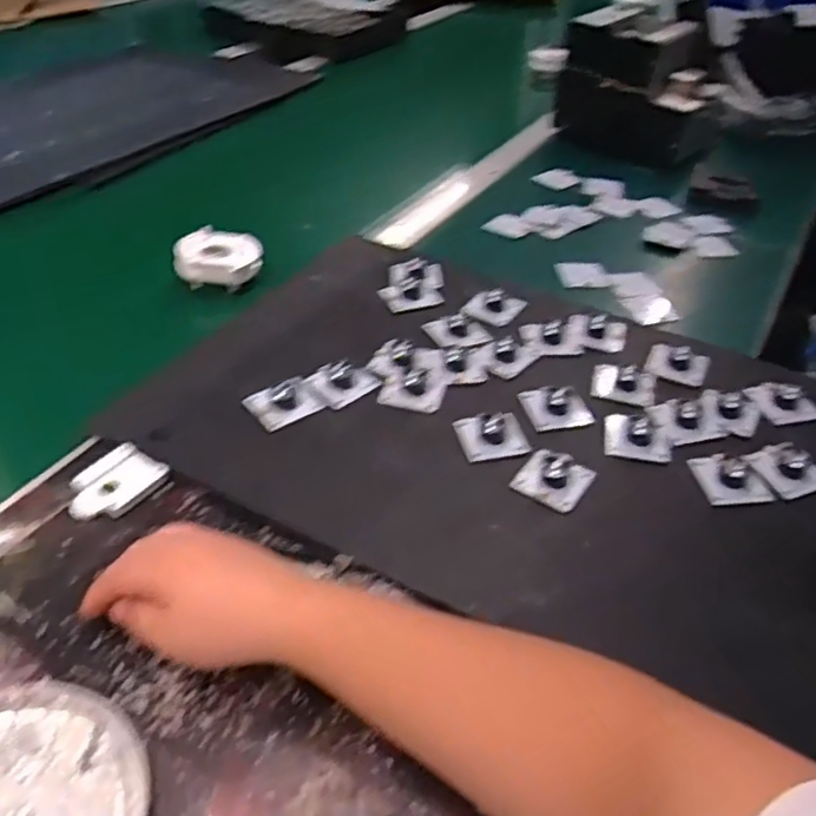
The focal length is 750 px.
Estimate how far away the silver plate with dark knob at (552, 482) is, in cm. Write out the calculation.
Endpoints: (526, 462), (581, 499)
True size ≈ 4.5 cm
Size in the image = √((581 - 526)² + (499 - 462)²) = 66 px
Distance from the camera = focal length × true size / size in the image = 750 × 4.5 / 66 = 51.1 cm
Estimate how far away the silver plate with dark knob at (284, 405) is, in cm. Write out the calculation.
Endpoints: (242, 401), (326, 406)
True size ≈ 6.3 cm
Size in the image = √((326 - 242)² + (406 - 401)²) = 84 px
Distance from the camera = focal length × true size / size in the image = 750 × 6.3 / 84 = 56.2 cm
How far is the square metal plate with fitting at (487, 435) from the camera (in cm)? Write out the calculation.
Endpoints: (459, 443), (522, 431)
True size ≈ 4.7 cm
Size in the image = √((522 - 459)² + (443 - 431)²) = 64 px
Distance from the camera = focal length × true size / size in the image = 750 × 4.7 / 64 = 55.1 cm
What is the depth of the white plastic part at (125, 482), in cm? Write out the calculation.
Endpoints: (72, 518), (155, 460)
True size ≈ 6.5 cm
Size in the image = √((155 - 72)² + (518 - 460)²) = 101 px
Distance from the camera = focal length × true size / size in the image = 750 × 6.5 / 101 = 48.3 cm
